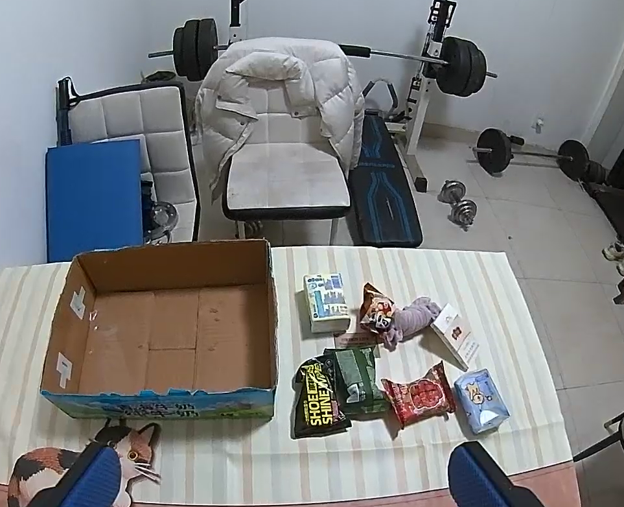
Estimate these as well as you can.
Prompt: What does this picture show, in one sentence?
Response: A table with a striped cloth holds an open cardboard box and a group of small packaged items, with a chair and weightlifting gear behind it.

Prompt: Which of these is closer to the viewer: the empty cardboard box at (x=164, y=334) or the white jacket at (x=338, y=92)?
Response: The empty cardboard box at (x=164, y=334) and the white jacket at (x=338, y=92) differ in depth, and the closer of them is the empty cardboard box.

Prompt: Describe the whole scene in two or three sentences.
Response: A table covered with a pale striped cloth stands in a room with a tiled floor, with an open cardboard box on its left and assorted packets and small boxes on its right. A cat-shaped item lies at the lower left, and two dark blue gripper tips reach in from the bottom edge. Behind the table are a chair with a jacket over it, barbells, dumbbells and a bench.

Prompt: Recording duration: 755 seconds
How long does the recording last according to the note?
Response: The recording lasts 755 seconds.

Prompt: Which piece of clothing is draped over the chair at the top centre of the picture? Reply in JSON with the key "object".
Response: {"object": "white puffer jacket"}

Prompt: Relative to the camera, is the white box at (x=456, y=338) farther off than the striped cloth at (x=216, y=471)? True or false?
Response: True

